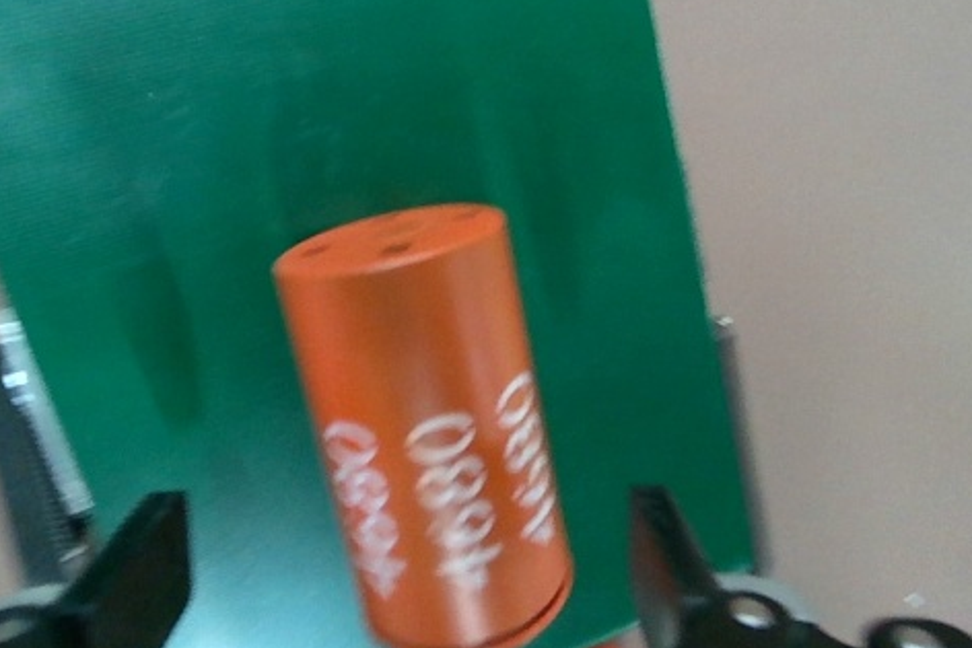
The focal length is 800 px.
### Suppose the dark-green conveyor belt at <316, 17> doesn't move. Would the gripper need to move left to come in line with it?
yes

### Does the straight-line distance between the gripper's fingertips and the orange cylinder at <427, 428> exceed 2cm?
yes

### Regarding the picture, is the dark-green conveyor belt at <316, 17> down or up from the orange cylinder at <427, 428>?
up

